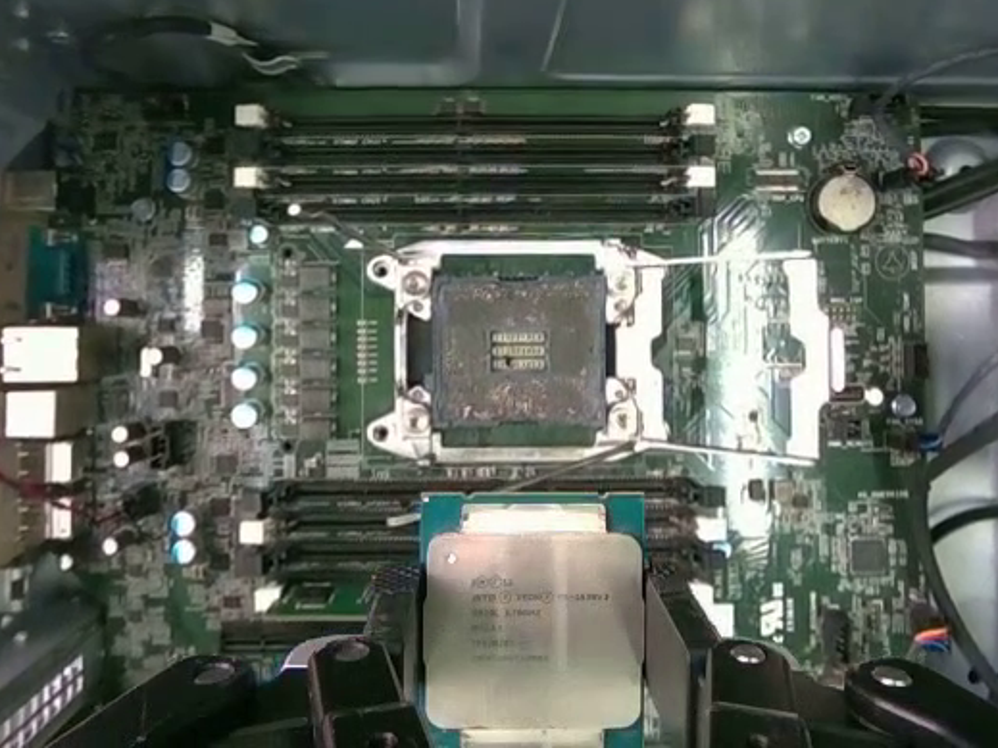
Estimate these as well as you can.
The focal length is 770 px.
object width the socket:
2.3in.
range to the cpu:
5.9in.
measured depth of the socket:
10.2in.
